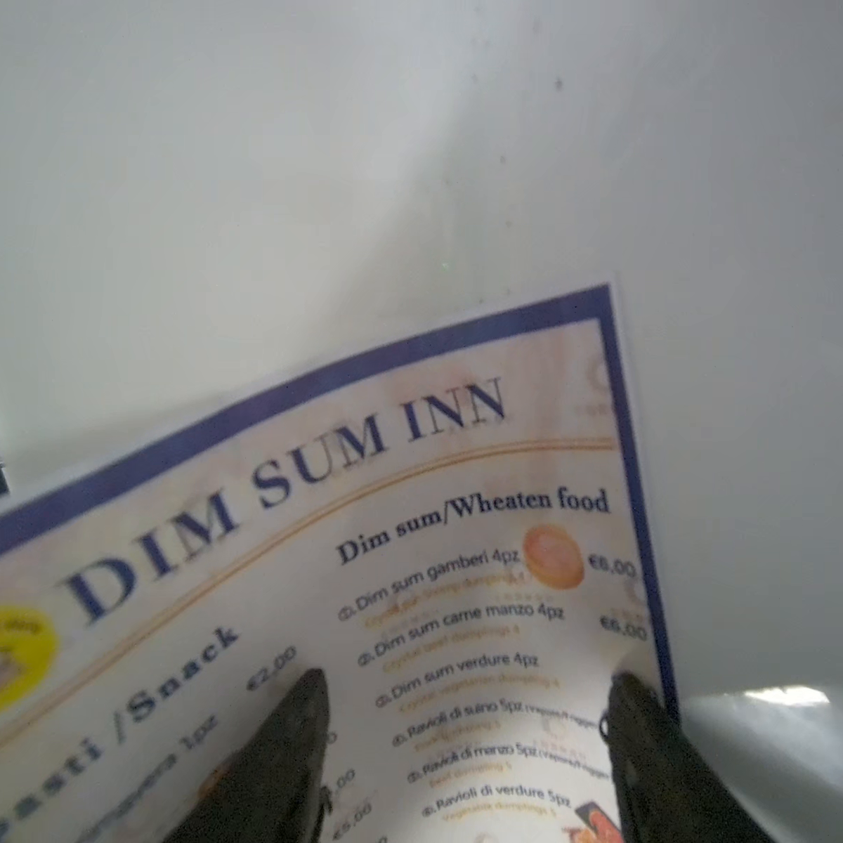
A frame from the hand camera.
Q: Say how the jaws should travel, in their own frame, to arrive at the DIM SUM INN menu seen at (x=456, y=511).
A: 0.6 centimeters to the left, 3.2 centimeters up, 1.4 centimeters forward
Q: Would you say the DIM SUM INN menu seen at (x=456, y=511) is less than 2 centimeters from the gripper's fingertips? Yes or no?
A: No
